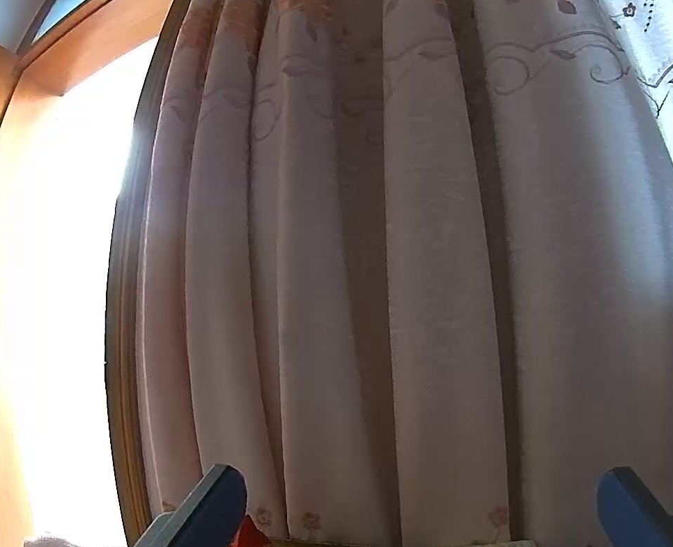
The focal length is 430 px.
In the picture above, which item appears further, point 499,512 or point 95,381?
point 95,381

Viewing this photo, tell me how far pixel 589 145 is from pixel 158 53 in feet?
2.13

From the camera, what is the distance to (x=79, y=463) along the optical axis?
572 millimetres

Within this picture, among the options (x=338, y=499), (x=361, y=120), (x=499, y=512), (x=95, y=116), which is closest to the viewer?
(x=499, y=512)

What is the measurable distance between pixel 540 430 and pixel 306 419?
7.58 inches

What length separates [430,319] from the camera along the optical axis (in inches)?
13.08

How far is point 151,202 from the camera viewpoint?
40.2 cm

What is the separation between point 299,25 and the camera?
40.2 centimetres

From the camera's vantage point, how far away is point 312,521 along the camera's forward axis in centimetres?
34.0

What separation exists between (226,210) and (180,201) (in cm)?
5.0

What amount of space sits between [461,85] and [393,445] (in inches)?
12.87

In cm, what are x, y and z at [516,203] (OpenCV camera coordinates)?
(14.8, -6.3, 33.7)

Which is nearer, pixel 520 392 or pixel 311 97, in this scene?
pixel 520 392

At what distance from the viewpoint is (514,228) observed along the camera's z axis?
1.103 ft

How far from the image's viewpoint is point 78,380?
0.59 meters

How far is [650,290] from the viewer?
0.919 ft

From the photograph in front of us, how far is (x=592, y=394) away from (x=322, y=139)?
321mm

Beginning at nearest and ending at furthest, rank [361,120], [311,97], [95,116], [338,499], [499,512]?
1. [499,512]
2. [338,499]
3. [311,97]
4. [361,120]
5. [95,116]

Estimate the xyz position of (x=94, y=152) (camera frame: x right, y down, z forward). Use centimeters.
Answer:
(-50.3, -26.1, 75.9)

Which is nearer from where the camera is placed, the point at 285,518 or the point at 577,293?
the point at 577,293

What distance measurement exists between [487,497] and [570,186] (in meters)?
0.27

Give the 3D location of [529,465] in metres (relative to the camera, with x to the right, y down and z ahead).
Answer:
(0.155, 0.154, 0.298)

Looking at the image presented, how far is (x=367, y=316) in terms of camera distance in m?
0.36
